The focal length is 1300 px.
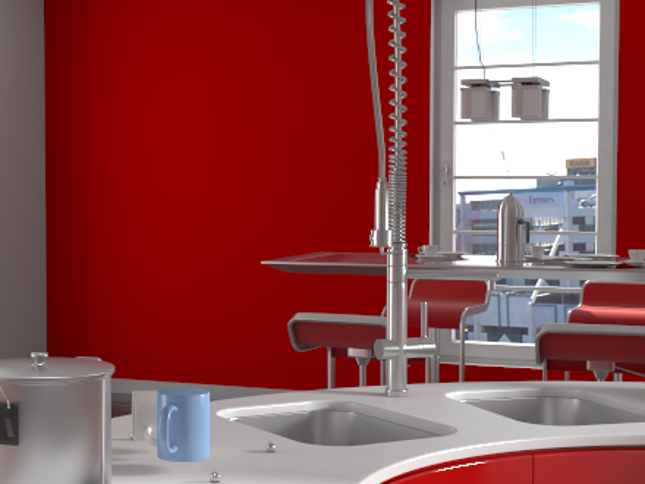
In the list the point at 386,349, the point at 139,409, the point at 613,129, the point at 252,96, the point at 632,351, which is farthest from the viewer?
the point at 252,96

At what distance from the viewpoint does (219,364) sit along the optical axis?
26.0 feet

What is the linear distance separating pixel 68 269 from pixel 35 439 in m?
6.84

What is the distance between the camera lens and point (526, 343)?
7491 mm

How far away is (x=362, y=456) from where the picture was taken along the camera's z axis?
208cm

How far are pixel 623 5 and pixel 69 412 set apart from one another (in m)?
6.09

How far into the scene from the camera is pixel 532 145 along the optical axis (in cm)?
744

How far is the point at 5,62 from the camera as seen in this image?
7.77 metres

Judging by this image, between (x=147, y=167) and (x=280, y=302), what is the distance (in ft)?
3.93

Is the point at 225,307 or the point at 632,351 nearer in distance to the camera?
the point at 632,351

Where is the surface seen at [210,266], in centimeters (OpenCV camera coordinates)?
(-68, 15, 793)

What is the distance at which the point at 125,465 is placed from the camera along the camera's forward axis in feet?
6.48

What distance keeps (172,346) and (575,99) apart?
279 centimetres

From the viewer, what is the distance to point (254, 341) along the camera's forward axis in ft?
25.8

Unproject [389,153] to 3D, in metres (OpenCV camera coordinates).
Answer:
(0.37, -0.51, 7.56)

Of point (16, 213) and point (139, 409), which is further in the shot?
point (16, 213)

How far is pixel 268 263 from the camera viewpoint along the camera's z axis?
5335 millimetres

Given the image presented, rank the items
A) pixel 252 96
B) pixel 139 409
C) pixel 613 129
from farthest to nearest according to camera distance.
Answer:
pixel 252 96 > pixel 613 129 > pixel 139 409

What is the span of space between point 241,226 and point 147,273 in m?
0.70

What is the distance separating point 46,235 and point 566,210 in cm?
323

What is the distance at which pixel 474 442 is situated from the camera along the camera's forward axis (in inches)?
87.5

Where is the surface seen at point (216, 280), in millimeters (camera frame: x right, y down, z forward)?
(-648, 237, 7919)
